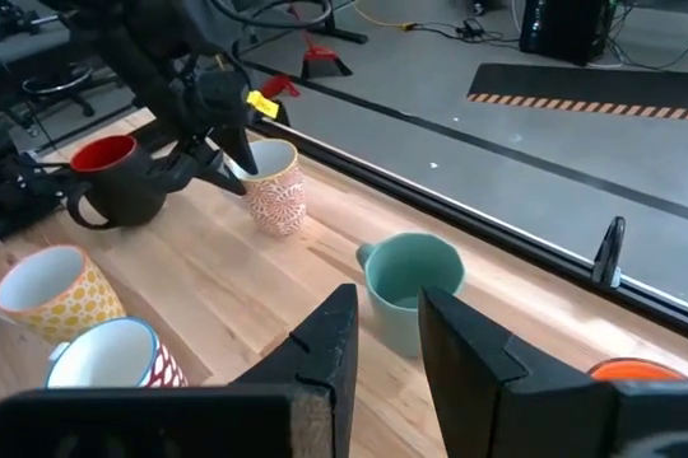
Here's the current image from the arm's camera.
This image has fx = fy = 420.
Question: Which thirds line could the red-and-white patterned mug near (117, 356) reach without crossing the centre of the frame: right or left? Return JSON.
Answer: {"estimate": "left"}

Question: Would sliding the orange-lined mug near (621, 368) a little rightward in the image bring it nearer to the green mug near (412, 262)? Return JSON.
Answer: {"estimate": "no"}

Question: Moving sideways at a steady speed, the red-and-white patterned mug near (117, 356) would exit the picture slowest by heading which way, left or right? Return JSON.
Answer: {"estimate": "right"}

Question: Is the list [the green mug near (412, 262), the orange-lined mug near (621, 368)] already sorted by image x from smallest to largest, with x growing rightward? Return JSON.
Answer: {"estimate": "yes"}

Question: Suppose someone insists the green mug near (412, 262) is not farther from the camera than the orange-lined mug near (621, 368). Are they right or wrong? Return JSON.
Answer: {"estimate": "wrong"}

